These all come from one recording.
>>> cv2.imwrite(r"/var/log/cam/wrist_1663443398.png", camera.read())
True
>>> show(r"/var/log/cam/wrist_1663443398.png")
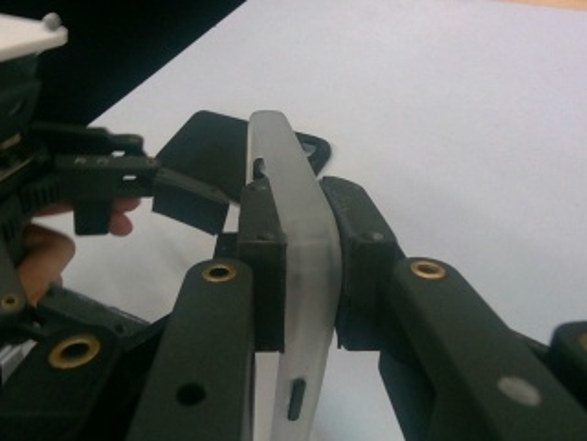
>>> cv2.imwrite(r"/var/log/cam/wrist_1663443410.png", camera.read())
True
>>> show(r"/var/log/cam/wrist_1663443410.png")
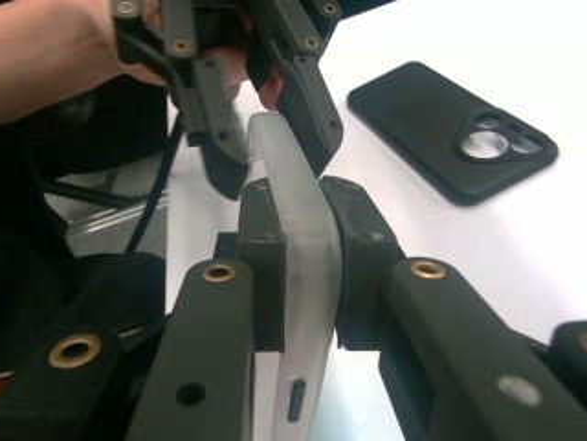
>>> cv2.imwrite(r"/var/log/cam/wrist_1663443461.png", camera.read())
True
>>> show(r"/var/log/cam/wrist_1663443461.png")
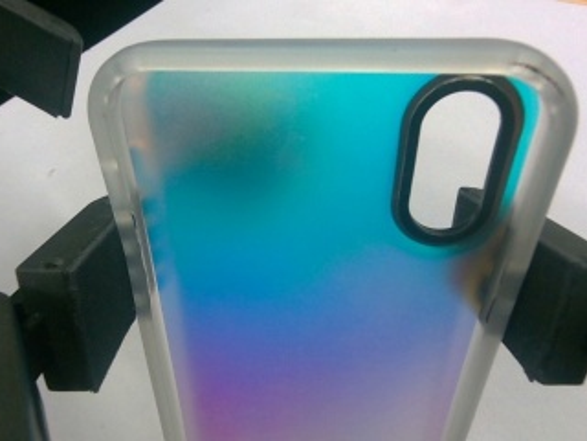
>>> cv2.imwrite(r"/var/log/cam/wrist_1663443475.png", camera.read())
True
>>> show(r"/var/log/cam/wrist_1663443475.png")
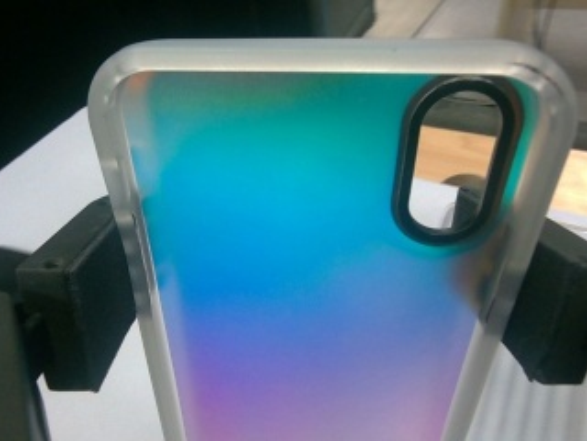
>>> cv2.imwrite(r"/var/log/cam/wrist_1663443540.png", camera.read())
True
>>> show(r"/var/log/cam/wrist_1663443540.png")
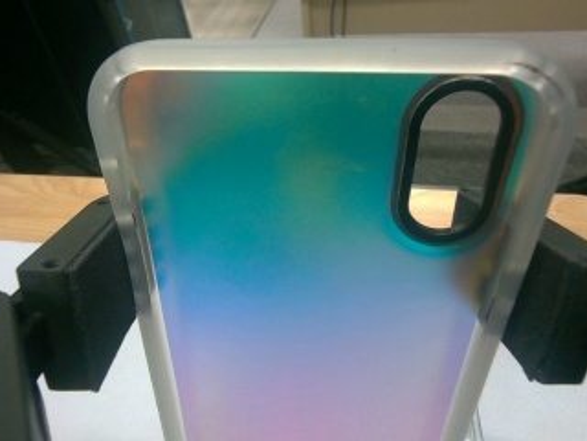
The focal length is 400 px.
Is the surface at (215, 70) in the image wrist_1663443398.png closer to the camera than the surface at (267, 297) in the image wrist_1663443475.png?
No.

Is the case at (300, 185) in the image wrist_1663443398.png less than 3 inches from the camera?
No.

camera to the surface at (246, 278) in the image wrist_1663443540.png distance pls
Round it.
~3 inches.

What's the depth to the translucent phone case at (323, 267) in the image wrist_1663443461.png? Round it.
~3 inches.

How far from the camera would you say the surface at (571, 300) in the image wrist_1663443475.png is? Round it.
~3 inches.

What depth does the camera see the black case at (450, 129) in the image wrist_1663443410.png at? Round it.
~12 inches.

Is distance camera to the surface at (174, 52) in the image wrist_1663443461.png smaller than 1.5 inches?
No.

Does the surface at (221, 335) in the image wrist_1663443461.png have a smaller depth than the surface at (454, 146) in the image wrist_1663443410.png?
Yes.

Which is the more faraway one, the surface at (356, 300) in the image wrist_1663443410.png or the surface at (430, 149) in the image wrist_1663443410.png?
The surface at (430, 149) in the image wrist_1663443410.png.

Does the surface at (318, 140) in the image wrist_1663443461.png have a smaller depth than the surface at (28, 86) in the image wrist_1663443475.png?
Yes.

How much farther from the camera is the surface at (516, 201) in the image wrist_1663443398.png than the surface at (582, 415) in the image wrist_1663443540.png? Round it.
2 inches.

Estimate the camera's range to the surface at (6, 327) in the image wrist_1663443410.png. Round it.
~11 inches.

